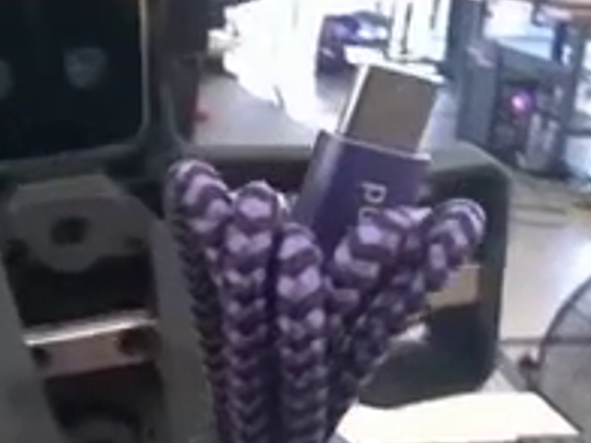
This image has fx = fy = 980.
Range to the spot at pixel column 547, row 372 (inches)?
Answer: About 94.0 inches.
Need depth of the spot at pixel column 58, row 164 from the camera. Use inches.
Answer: Depth: 7.8 inches.
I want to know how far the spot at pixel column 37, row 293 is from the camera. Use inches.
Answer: Looks like 7.6 inches.
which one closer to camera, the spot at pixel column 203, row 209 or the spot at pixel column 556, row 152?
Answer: Should be the spot at pixel column 203, row 209.
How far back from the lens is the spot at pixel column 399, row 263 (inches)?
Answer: Looks like 3.8 inches.
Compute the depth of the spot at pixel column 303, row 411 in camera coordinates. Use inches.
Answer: That's 3.6 inches.
